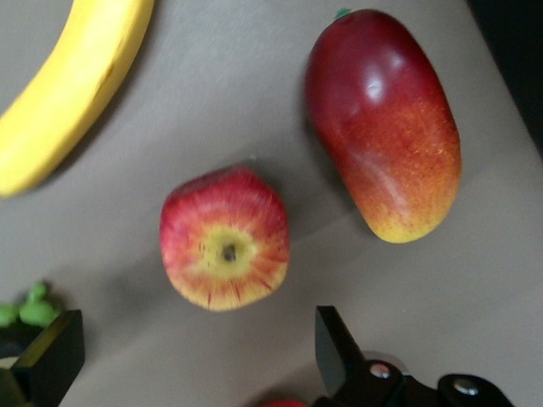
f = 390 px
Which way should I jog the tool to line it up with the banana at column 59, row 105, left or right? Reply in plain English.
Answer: To center on the banana at column 59, row 105, the arm must translate left.
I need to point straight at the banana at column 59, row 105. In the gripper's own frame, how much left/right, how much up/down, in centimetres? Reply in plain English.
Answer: The alignment correction needed for the banana at column 59, row 105 in the gripper's own frame is 7.0 cm to the left and 9.0 cm up.
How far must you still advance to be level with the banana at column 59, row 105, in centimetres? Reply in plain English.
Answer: Along the gripper's pointing direction, the banana at column 59, row 105 lies ahead of the fingertips by 3.3 cm.
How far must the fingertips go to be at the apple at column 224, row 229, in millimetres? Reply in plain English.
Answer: From the end effector fingertips to the apple at column 224, row 229 it is 39 mm.
